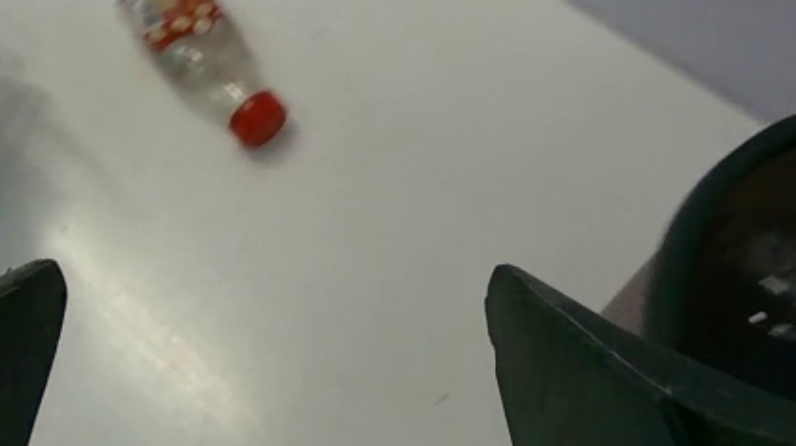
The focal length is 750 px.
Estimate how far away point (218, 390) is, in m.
0.45
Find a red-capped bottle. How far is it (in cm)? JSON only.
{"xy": [167, 10], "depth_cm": 52.3}
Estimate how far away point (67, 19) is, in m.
0.58
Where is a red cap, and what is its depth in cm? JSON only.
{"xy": [259, 116], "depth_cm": 49.4}
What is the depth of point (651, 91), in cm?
52.5
